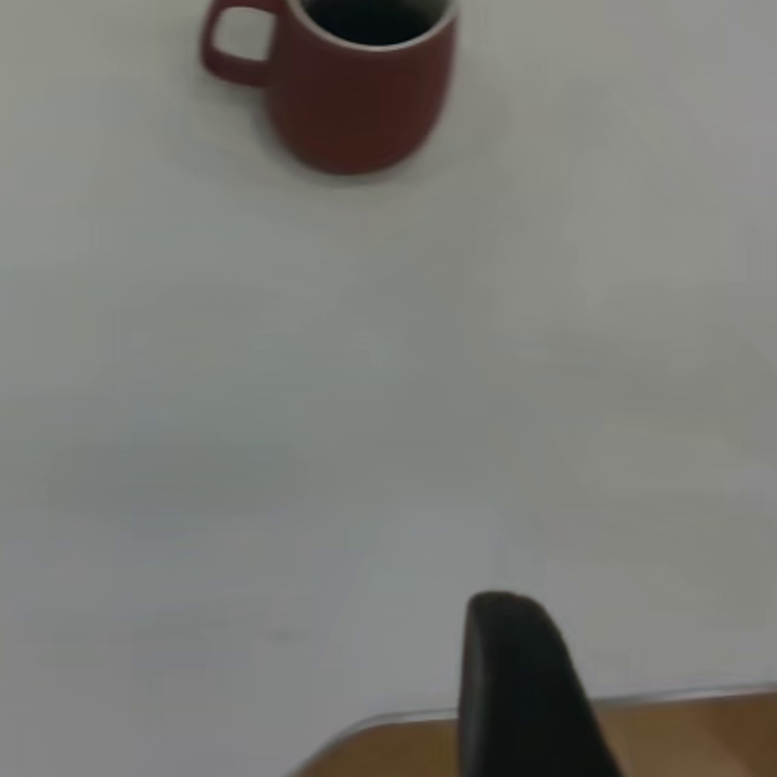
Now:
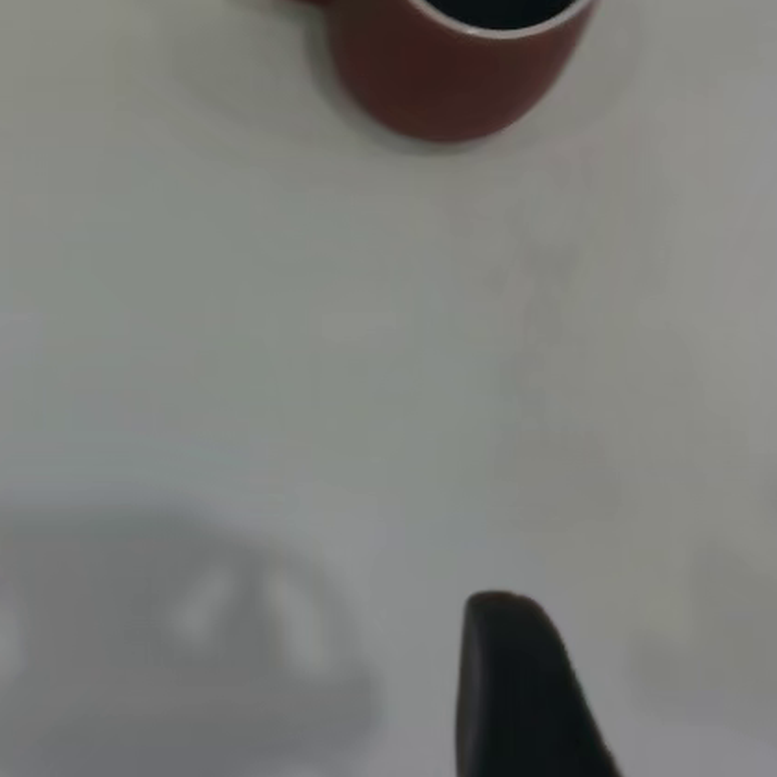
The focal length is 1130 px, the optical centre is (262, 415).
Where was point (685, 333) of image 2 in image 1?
[571, 302]
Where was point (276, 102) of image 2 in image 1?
[232, 158]
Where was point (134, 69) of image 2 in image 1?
[122, 141]
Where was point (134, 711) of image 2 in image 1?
[132, 606]
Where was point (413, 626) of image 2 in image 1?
[370, 529]
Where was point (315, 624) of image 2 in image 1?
[286, 530]
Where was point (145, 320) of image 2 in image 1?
[134, 309]
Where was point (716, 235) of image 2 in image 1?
[586, 233]
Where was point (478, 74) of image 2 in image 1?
[376, 90]
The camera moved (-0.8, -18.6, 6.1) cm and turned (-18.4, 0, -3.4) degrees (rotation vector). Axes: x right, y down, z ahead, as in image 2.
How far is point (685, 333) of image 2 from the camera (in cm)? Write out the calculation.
Match in image 1: (571, 302)
Lens distortion: small
Corrected for the turn = (571, 302) rotated by (18.4, 0, 3.4) degrees = (616, -69)
Parallax in y = -69 - 333 = -402 px
Pixels from centre = -69 - 415 = -484 px
Depth = (focal length · move down - pixels from centre · move ahead) / parallax = (1130 · (-18.6) - (-484) · 6.1) / (-402) = (-21018 - (-2952.4)) / (-402) = -18065.6 / (-402) = 44.9 cm
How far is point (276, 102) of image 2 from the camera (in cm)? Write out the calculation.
Match in image 1: (232, 158)
Lens distortion: small
Corrected for the turn = (232, 158) rotated by (18.4, 0, 3.4) degrees = (257, -271)
Parallax in y = -271 - 102 = -373 px
Pixels from centre = -271 - 415 = -686 px
Depth = (focal length · move down - pixels from centre · move ahead) / parallax = (1130 · (-18.6) - (-686) · 6.1) / (-373) = (-21018 - (-4184.6)) / (-373) = -16833.4 / (-373) = 45.1 cm
